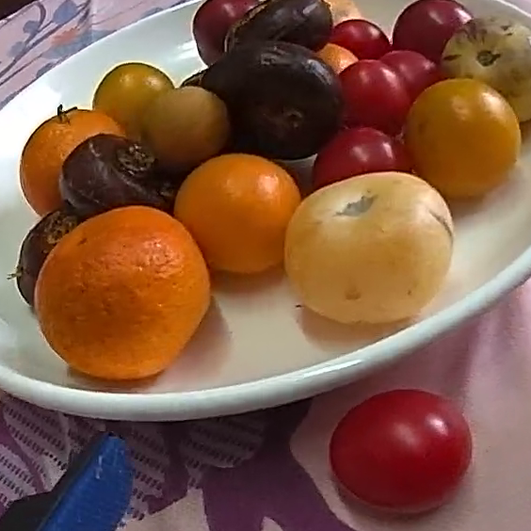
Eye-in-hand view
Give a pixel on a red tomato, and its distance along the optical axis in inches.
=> (401, 450), 4.6 inches
